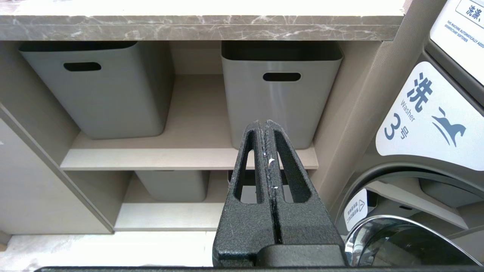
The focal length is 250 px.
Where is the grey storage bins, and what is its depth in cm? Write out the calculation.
Pixel: (281, 94)
Edge pixels: (226, 95), (329, 95)
Size in pixels = 329 − 226 = 103 px
Actual size ≈ 23.3 cm
Distance = focal length × actual size / size in pixels = 250 × 23.3 / 103 = 56.6 cm
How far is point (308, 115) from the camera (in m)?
0.61
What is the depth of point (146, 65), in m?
0.61
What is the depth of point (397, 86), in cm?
35.0
